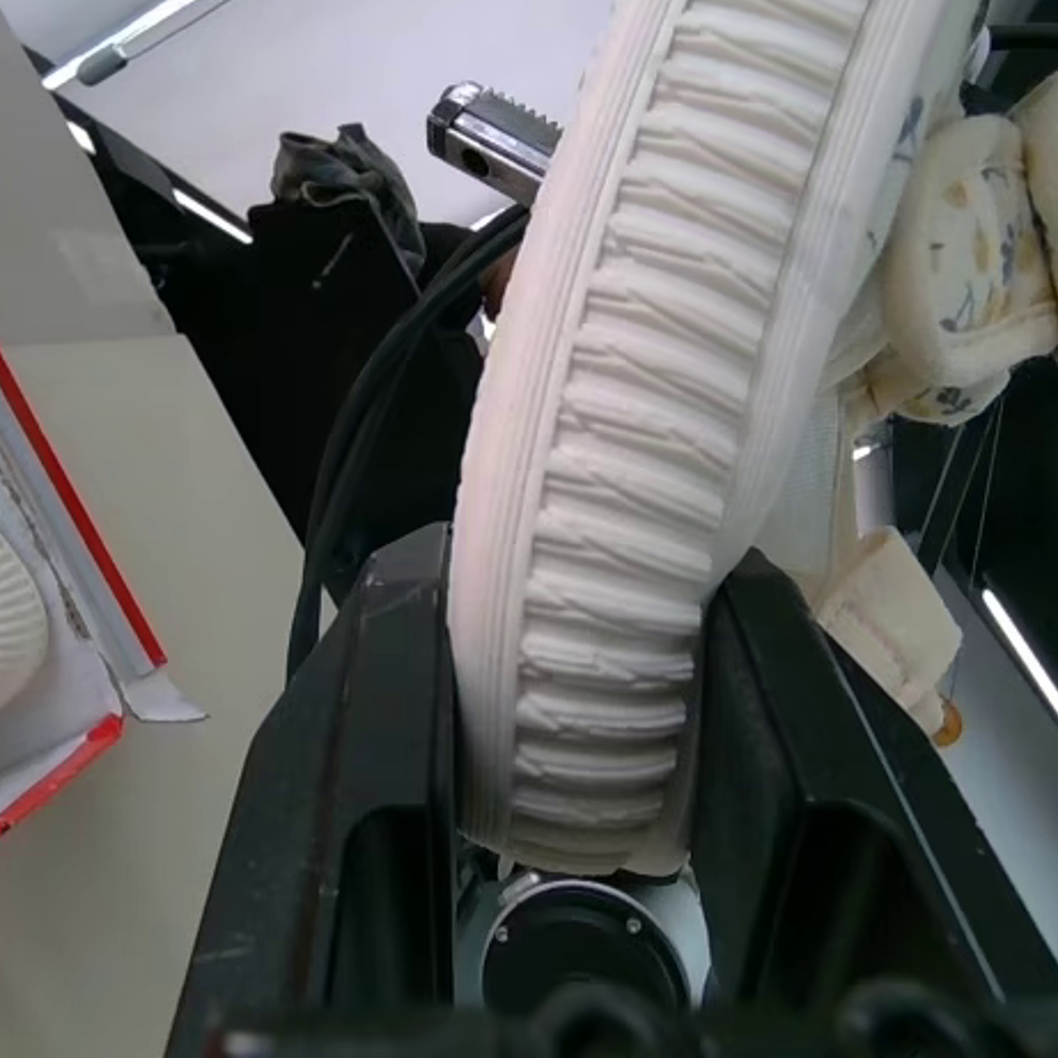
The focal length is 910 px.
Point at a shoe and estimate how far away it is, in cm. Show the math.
Position in the image: (763, 92)
Endpoints: (502, 322), (802, 428)
Apparent size = sqrt((802 - 502)^2 + (428 - 322)^2) = 318 px
Physical size ≈ 2.5 cm
Depth = focal length * physical size / apparent size = 910 * 2.5 / 318 = 7.2 cm
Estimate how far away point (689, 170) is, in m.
0.068
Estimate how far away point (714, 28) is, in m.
0.069
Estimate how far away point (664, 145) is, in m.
0.068
